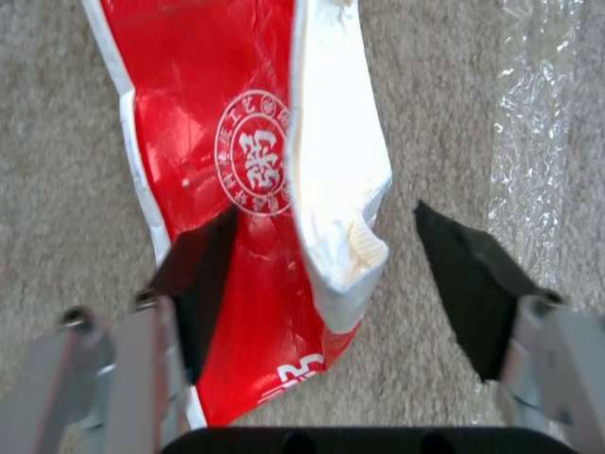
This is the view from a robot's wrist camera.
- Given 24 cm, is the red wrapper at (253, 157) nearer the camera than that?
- yes
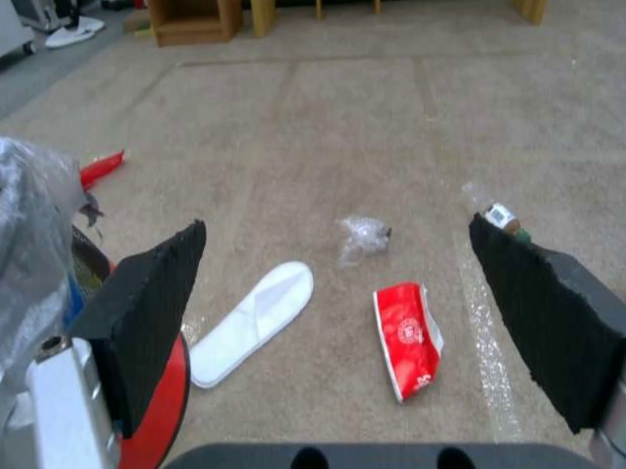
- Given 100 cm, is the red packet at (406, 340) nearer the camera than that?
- yes
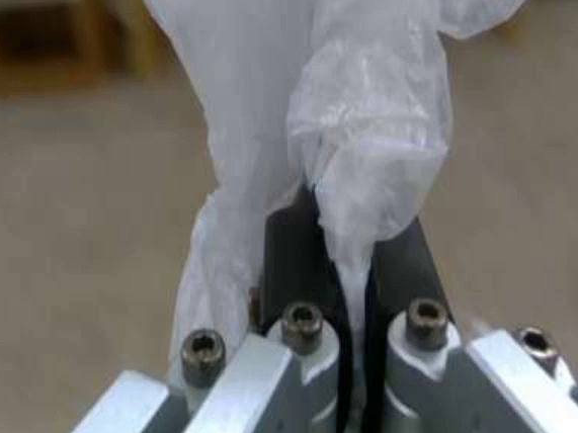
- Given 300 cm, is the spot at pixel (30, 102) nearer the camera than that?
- yes
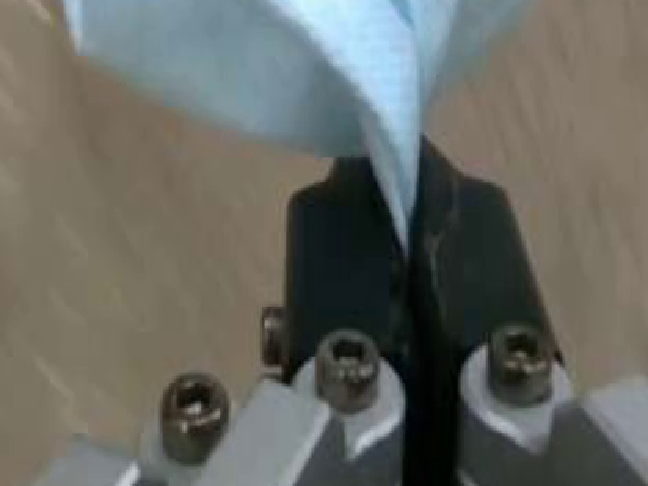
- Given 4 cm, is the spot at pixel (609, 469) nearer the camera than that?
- no
